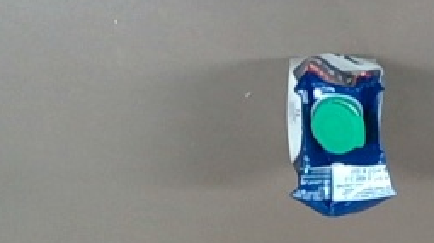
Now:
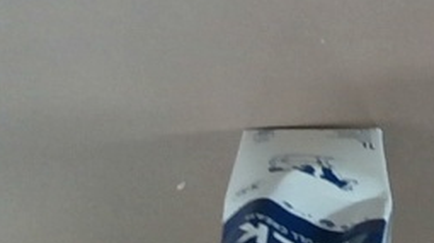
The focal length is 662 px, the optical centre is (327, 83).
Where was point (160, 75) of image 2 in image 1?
[240, 21]
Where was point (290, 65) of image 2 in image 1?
[320, 17]
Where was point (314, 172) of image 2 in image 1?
[339, 57]
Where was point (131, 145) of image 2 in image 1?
[218, 66]
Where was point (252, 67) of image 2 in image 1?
[297, 17]
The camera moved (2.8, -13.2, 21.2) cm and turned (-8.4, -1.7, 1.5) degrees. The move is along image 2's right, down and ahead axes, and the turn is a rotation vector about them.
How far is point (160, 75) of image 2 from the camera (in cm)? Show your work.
In image 1: (240, 21)
Lens distortion: small
Corrected for the turn = (240, 21) rotated by (8.4, 1.7, -1.5) degrees = (255, -76)
Disparity in y = -76 − 75 = -151 px
Pixels from centre = -76 − 83 = -159 px
Depth = (focal length × move down − pixels from centre × move ahead) / disparity = (662 × (-13.2) − (-159) × 21.2) / (-151) = (-8738.4 − (-3370.8)) / (-151) = -5367.6 / (-151) = 35.5 cm
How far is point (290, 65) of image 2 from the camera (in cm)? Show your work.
In image 1: (320, 17)
Lens distortion: small
Corrected for the turn = (320, 17) rotated by (8.4, 1.7, -1.5) degrees = (337, -83)
Disparity in y = -83 − 65 = -148 px
Pixels from centre = -83 − 83 = -166 px
Depth = (focal length × move down − pixels from centre × move ahead) / disparity = (662 × (-13.2) − (-166) × 21.2) / (-148) = (-8738.4 − (-3519.2)) / (-148) = -5219.2 / (-148) = 35.3 cm
